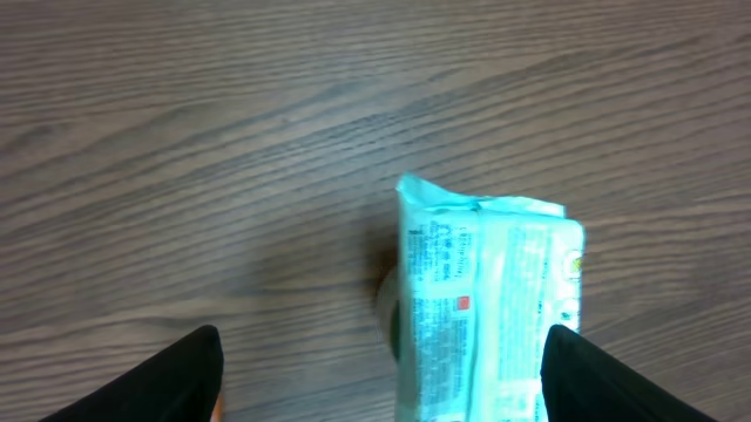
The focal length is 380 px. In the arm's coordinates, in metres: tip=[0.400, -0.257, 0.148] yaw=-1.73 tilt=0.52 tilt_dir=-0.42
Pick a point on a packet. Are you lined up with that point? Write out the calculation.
Packet: at (488, 273)
Spot straight below the gripper: (341, 273)
Error right in the image ≈ 0.051 m
Error up in the image ≈ 0.012 m
Image right, in the arm's axes = (cos(yaw), sin(yaw)) = (cos(-1.73), sin(-1.73)) = (-0.159, -0.987)
Image up, in the arm's axes = (-sin(yaw), cos(yaw)) = (0.987, -0.159)
Move = error right * image right + error up * image up = 0.051 * (-0.159, -0.987) + 0.012 * (0.987, -0.159) = (0.004, -0.052) m
Target = tip + move = (0.400, -0.257) + (0.004, -0.052) = (0.404, -0.309) m
Distance to move = sqrt(0.004^2 + (-0.052)^2) = 0.052 m
Lined up (within 0.02 m)? 0.052 >= 0.02, so no
